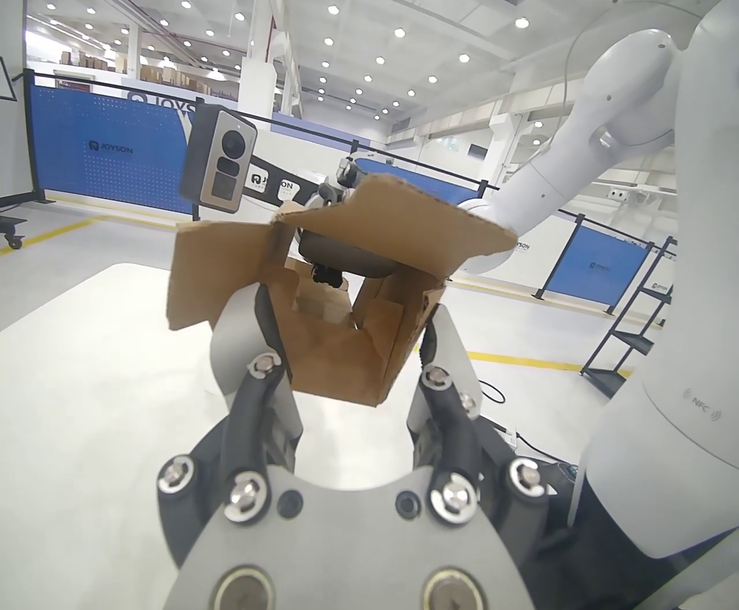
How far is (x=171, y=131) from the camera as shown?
235.2 centimetres

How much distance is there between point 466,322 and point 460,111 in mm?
5302

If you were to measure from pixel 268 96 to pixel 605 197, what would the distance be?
5.835m

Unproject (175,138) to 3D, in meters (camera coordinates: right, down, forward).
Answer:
(-1.594, -1.545, 2.384)

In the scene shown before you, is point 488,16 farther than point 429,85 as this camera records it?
No

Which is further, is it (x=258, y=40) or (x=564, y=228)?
(x=258, y=40)

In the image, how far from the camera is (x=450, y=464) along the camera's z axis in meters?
0.063

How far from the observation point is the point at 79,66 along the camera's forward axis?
3.171m

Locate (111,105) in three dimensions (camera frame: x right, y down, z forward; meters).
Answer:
(-2.094, -1.776, 2.191)

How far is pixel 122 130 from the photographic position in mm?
2293

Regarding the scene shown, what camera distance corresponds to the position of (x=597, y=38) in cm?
312.2

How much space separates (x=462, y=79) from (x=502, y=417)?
20.357 ft

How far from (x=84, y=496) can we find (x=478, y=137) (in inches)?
271.03

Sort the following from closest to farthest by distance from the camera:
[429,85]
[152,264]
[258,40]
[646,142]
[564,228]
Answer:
[646,142] → [152,264] → [564,228] → [258,40] → [429,85]

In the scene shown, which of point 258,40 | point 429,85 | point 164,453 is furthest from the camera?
point 429,85

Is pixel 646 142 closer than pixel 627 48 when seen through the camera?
No

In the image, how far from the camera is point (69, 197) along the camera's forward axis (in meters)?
2.521

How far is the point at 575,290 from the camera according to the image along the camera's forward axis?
375.9cm

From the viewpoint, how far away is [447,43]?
418.5 centimetres

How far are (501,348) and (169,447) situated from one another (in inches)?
92.37

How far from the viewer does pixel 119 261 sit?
183.4 centimetres

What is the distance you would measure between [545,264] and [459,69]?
3.943 m

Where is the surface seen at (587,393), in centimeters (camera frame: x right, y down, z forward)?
(163.8, 58.3, 184.9)
